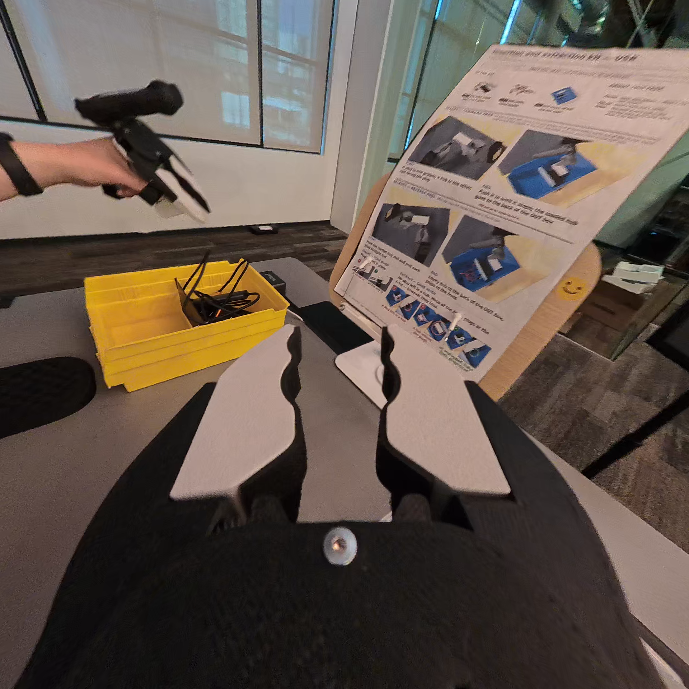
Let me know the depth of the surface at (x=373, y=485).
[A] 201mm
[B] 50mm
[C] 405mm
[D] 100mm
C
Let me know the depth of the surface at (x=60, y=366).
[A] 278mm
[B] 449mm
B
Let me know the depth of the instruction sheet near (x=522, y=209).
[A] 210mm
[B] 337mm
B
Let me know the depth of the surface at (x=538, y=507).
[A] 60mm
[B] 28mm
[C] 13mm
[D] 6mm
A
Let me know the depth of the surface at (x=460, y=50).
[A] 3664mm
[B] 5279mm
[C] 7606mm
A
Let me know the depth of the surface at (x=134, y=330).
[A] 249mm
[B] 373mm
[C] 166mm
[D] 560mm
D
